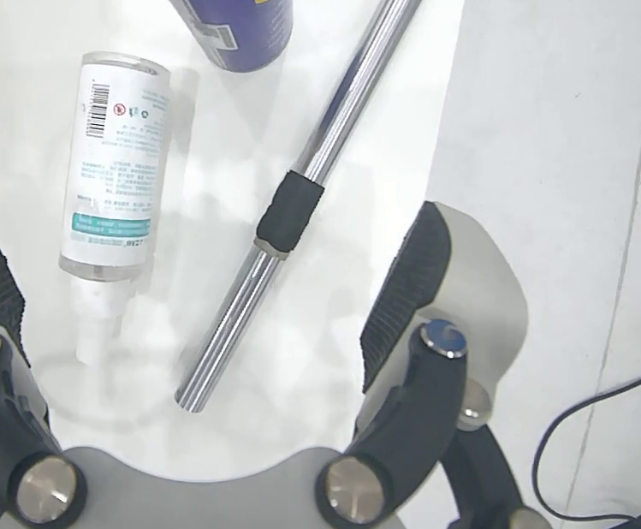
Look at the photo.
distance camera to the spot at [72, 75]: 17 cm.
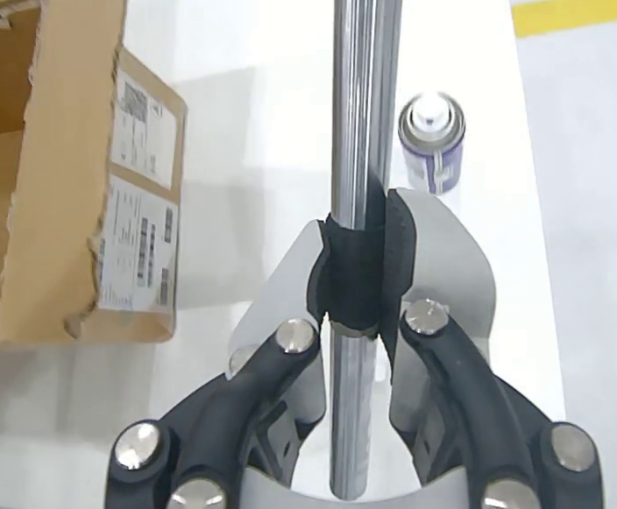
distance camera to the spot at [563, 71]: 85 cm.
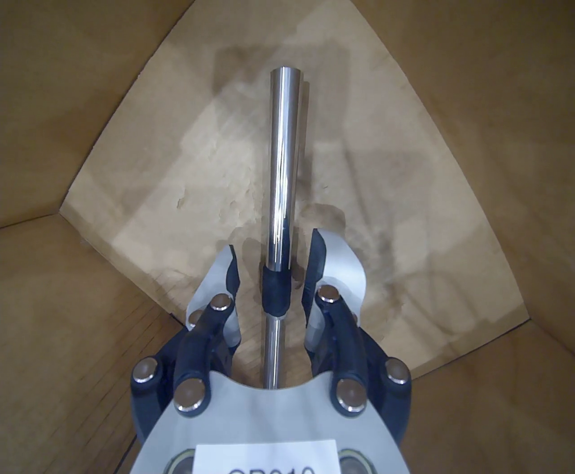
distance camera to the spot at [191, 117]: 12 cm.
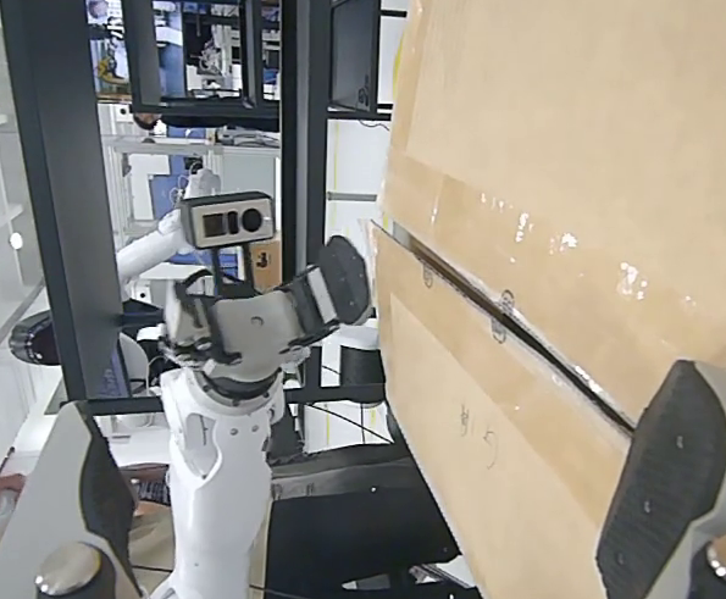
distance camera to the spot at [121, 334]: 106 cm.
